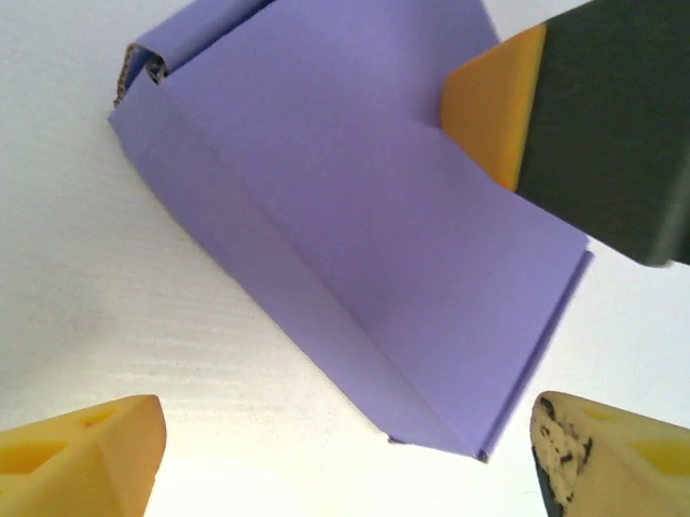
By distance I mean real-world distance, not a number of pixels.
- pixel (644, 323) → pixel (155, 110) length: 13.7 in
- pixel (644, 323) vs pixel (270, 257) farther: Pixel (644, 323)
- pixel (593, 241) camera distance: 10.2 in
- pixel (104, 178) depth: 4.4 in
- far object pixel (396, 446) vs pixel (122, 60): Pixel (396, 446)
- pixel (155, 110) distance to camera: 3.5 in
- direct distance pixel (396, 446)–pixel (270, 257): 4.3 in
